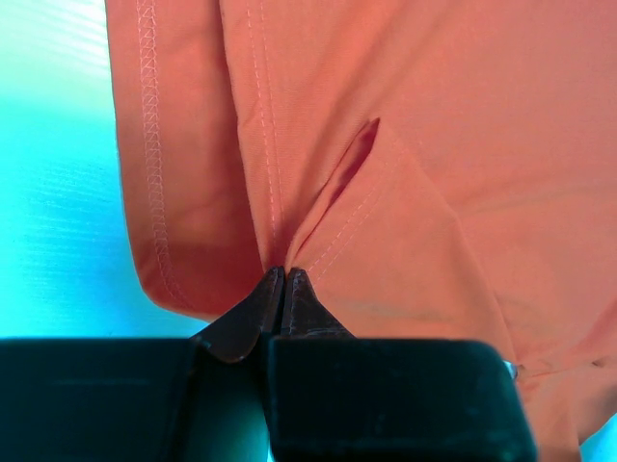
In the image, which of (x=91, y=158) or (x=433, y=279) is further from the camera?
(x=433, y=279)

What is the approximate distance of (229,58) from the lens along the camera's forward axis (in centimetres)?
15.7

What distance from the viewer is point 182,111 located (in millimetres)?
160

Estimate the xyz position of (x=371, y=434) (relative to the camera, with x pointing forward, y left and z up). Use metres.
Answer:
(0.030, -0.006, -0.016)

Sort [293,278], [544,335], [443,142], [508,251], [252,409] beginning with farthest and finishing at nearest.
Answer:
[544,335] → [508,251] → [443,142] → [293,278] → [252,409]

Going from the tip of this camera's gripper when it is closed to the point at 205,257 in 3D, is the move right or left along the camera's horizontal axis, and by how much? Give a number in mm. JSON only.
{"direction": "left", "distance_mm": 41}

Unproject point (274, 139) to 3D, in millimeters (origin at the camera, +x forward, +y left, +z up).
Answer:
(173, 12, 44)

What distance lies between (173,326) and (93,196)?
0.075 meters

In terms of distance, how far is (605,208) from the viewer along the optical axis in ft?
0.948

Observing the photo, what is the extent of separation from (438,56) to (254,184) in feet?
0.394

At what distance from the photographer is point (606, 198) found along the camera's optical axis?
0.285 meters

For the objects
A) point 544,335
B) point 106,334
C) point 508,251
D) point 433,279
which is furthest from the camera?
point 544,335

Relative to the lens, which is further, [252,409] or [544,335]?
[544,335]

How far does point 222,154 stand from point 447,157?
13.1 cm

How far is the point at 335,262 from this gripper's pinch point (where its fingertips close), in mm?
64

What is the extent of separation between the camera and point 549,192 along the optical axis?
261 mm

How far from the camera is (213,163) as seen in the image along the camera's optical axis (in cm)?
17.2

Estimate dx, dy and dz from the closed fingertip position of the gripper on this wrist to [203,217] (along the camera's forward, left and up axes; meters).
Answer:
(0.029, 0.040, 0.025)

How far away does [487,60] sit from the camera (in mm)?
209

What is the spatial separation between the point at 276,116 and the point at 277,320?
10.8 centimetres

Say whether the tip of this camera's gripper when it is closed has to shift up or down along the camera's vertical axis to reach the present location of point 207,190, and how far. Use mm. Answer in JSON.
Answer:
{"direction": "up", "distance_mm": 37}

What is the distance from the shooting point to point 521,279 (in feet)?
0.918

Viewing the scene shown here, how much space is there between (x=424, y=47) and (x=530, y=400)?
1.080ft

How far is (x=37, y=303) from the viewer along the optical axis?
0.167m

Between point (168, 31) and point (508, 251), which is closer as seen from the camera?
point (168, 31)

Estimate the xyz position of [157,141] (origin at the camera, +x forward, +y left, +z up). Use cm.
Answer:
(16.1, 6.1, 4.0)

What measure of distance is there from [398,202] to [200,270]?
0.115 m
